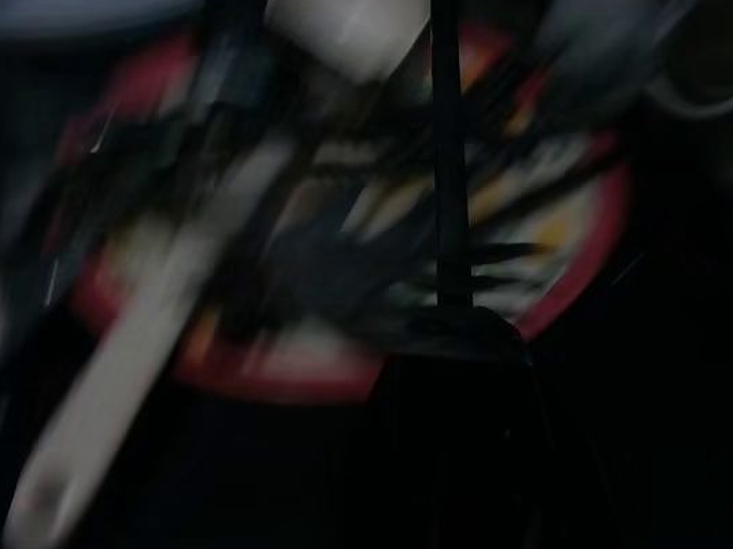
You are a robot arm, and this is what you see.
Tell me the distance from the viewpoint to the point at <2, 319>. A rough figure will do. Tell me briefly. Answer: 18 centimeters, roughly.
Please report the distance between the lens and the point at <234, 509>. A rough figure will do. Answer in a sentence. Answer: The camera is 15 centimeters from the point at <234, 509>.
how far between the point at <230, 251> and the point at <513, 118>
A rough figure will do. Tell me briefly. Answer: 14 centimeters or so.
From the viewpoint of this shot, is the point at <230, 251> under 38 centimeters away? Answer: yes
